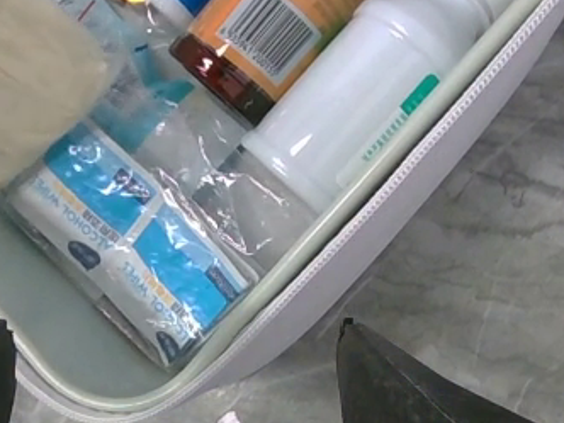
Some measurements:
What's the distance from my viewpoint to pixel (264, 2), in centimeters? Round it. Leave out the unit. 22
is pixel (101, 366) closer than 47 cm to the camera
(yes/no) yes
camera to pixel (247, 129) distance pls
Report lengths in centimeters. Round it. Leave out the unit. 26
